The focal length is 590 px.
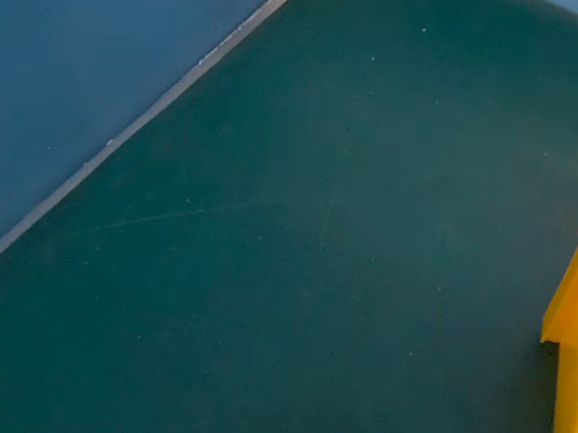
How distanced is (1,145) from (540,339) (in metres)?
0.277

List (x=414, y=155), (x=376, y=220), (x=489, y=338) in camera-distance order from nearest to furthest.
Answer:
(x=489, y=338)
(x=376, y=220)
(x=414, y=155)

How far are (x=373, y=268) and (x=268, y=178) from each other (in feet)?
0.248

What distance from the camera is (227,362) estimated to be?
26.8cm

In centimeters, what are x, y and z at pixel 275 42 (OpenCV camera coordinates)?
(-0.3, -9.7, 39.8)

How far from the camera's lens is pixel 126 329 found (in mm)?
283

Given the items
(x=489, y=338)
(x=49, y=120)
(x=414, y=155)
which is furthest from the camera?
(x=49, y=120)

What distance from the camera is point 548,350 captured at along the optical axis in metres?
0.253

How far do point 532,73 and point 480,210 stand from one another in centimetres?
12.2

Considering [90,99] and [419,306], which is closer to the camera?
[419,306]

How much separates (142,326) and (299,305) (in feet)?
0.214

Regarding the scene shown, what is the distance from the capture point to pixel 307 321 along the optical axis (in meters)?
0.277

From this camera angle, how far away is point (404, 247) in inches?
11.70

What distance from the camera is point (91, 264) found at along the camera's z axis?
305 millimetres

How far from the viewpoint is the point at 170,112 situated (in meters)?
0.364

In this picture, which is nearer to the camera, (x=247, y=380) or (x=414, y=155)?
(x=247, y=380)

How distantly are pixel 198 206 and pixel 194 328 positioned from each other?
6.6 cm

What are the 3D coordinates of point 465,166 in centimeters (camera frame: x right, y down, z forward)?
(9.9, -2.7, 32.8)

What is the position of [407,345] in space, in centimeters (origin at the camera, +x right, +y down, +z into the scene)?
(5.3, 5.5, 26.4)

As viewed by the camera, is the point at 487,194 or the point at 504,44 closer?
the point at 487,194

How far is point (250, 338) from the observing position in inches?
10.78

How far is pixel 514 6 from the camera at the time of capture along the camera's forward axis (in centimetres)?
42.1
